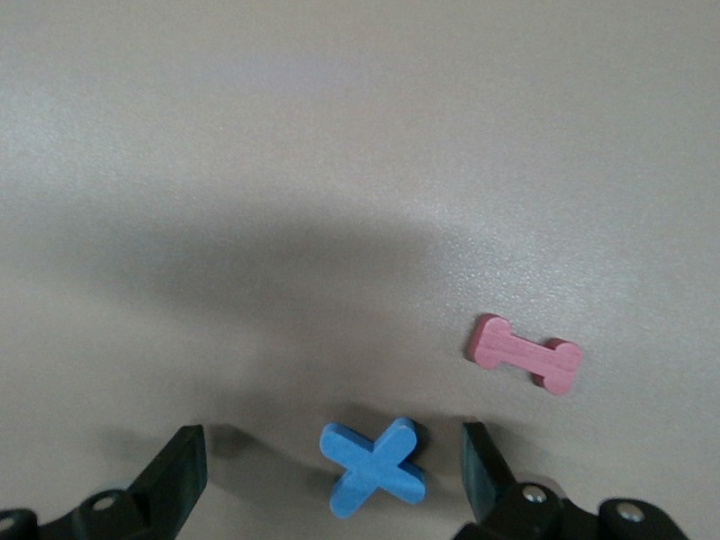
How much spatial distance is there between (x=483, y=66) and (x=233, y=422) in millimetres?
146

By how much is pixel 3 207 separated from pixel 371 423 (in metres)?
0.147

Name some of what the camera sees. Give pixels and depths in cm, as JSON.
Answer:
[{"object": "red letter", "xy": [525, 352], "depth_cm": 14.0}]

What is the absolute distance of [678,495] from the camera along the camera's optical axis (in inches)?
5.69

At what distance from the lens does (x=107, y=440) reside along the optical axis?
0.492 feet

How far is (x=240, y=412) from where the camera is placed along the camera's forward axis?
0.149 m

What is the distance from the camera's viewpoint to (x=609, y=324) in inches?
5.68

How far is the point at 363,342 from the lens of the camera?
14.7 centimetres

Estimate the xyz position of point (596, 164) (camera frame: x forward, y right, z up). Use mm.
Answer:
(143, 77, 35)

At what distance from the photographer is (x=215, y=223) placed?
14.7cm

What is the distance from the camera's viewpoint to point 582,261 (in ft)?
0.472

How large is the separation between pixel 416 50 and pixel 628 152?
7.8 centimetres

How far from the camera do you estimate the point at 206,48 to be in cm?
14.6

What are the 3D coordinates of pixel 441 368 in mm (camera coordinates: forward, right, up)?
(146, 27, -32)

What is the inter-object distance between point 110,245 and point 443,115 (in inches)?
4.78
